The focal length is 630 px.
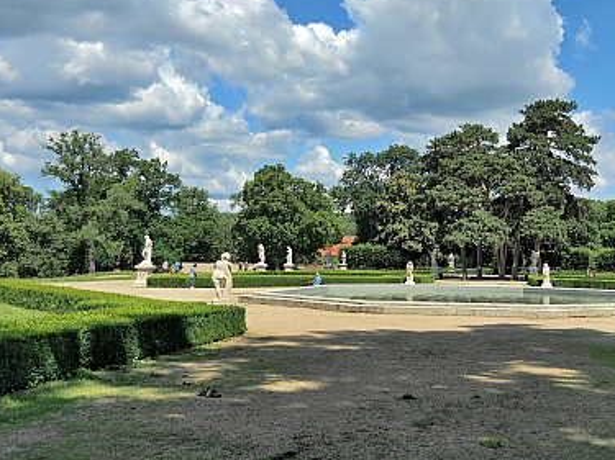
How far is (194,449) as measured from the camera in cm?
594

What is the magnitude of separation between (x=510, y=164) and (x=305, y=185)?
17.5 m

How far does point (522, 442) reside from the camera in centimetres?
596

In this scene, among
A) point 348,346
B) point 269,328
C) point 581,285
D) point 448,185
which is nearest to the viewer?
point 348,346

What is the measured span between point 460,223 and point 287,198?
15003 mm

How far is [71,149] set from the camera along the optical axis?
60.8 meters

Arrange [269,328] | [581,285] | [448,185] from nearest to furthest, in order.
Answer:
[269,328] < [581,285] < [448,185]

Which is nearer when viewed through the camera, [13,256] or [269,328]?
[269,328]

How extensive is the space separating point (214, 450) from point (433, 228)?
41.8m

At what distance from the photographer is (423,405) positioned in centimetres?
752

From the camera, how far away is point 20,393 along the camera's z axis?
28.0 ft

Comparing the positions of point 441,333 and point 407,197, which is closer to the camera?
point 441,333

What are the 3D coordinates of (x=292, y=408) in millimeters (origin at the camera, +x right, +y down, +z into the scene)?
(-154, 2071, 7446)

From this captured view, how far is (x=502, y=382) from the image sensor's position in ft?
29.0

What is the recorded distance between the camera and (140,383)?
915cm

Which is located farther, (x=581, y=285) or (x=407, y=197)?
(x=407, y=197)

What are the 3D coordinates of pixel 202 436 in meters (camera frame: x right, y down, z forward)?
(-1.01, 2.01, 6.36)

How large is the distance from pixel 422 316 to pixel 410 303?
3.96ft

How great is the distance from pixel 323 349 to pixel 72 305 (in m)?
8.83

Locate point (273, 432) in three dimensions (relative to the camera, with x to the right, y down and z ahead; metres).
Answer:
(-0.33, 2.02, 6.43)

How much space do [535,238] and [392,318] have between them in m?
28.4

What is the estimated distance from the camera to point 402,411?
7.20 m

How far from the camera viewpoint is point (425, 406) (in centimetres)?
743
